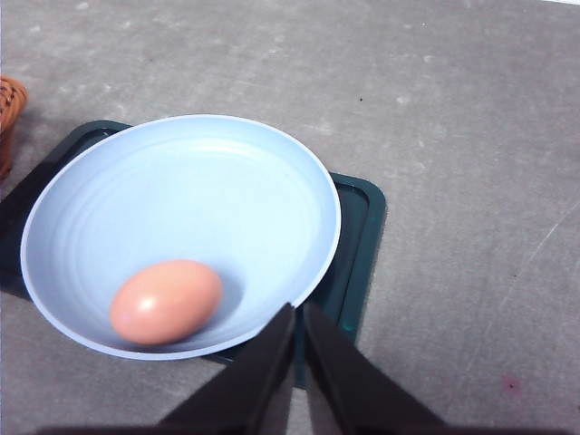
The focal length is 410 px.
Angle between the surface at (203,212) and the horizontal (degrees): 1
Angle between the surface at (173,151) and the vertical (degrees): 56
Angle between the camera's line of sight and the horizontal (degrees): 52
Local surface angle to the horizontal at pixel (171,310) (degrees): 38
